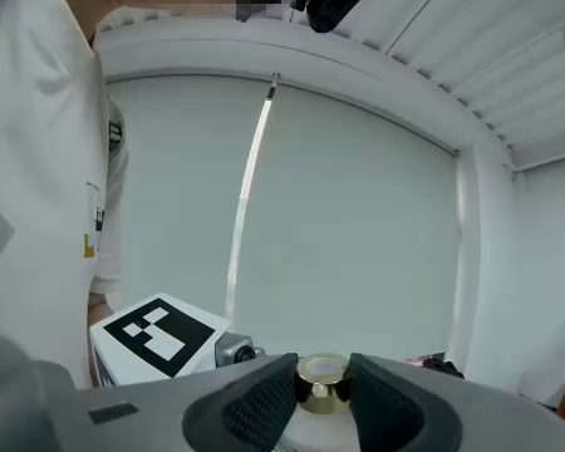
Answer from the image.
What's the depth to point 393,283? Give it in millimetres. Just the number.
1093

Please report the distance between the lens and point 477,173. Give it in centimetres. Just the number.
114.1

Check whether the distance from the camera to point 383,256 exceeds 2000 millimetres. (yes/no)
No

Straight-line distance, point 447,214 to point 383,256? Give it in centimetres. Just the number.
81.4

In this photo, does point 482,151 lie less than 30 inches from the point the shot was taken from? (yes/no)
No

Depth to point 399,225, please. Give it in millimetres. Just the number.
1178

